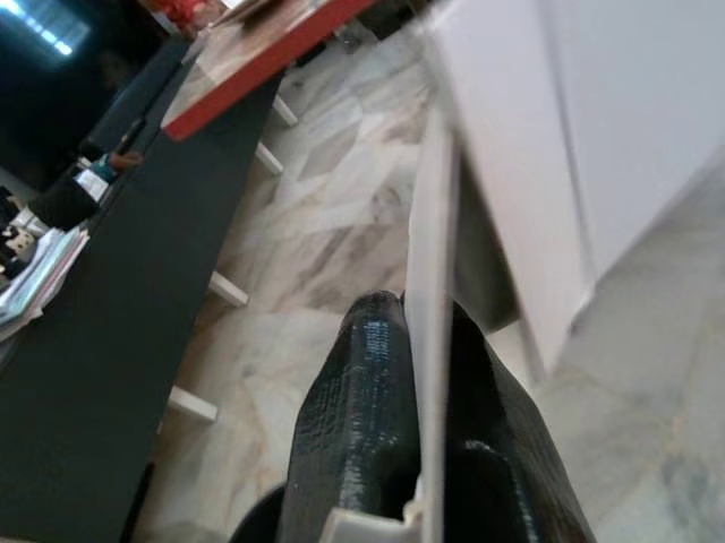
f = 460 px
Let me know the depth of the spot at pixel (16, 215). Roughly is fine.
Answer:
120 centimetres
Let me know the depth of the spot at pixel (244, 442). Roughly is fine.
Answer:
113 centimetres
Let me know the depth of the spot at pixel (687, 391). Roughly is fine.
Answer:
70 centimetres
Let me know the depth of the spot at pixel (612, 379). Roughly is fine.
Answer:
78 centimetres
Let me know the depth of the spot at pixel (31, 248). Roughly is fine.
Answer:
93 centimetres
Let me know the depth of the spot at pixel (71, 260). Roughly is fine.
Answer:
91 centimetres
